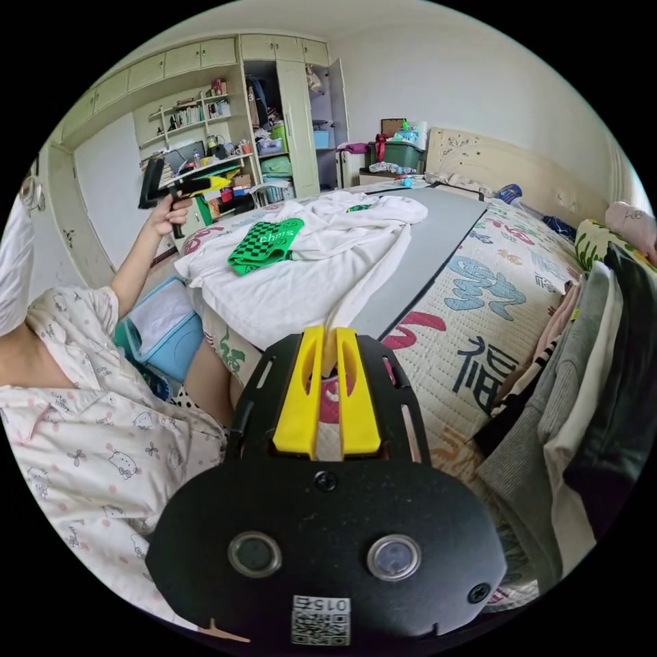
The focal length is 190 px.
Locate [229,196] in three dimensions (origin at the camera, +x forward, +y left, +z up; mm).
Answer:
(2112, 1389, 1924)

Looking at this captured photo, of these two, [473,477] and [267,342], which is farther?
[267,342]

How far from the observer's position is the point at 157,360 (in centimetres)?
64.7

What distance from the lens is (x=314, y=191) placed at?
256.4cm

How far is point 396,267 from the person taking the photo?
0.30m

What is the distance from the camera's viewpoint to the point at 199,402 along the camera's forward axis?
51.4 centimetres

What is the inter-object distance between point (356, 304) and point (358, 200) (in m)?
0.62

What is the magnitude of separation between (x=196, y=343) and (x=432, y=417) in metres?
0.98

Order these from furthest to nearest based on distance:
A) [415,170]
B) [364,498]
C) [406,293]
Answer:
1. [415,170]
2. [406,293]
3. [364,498]

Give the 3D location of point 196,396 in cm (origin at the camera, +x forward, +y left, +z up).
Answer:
(51.7, 42.2, -19.7)

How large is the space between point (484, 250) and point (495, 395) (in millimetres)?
386

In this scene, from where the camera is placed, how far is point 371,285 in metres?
0.26

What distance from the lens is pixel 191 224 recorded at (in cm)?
179.4

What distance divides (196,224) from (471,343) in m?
2.79

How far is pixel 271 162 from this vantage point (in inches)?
77.59

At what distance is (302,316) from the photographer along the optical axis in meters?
0.25

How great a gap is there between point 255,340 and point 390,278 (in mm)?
217

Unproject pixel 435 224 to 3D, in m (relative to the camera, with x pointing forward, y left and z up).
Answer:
(0.449, -0.301, 0.308)

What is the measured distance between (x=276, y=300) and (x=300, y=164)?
3.05 m

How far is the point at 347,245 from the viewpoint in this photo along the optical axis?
355 millimetres

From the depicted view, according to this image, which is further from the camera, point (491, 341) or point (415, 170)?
point (415, 170)

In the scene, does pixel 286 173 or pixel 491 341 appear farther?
pixel 286 173

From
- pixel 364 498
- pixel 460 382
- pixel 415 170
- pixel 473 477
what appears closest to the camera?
pixel 364 498
